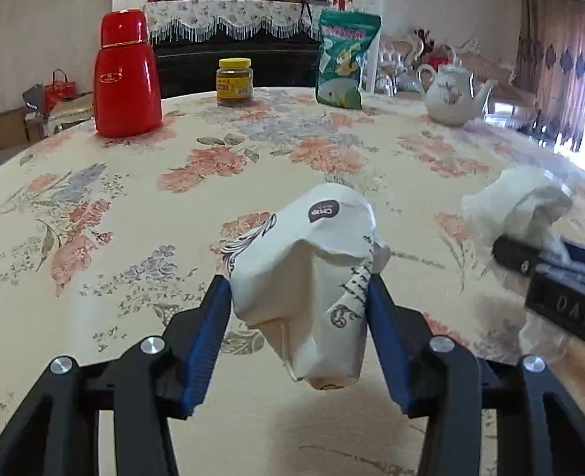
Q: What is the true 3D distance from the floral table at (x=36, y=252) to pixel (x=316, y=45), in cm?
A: Around 271.3 cm.
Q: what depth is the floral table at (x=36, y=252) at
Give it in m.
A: 0.247 m, roughly.
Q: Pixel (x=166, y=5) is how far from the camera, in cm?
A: 170.3 cm.
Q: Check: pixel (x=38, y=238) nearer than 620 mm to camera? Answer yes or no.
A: Yes
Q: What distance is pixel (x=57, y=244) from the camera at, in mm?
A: Around 261 mm.
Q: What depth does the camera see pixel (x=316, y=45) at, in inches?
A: 93.5 in.
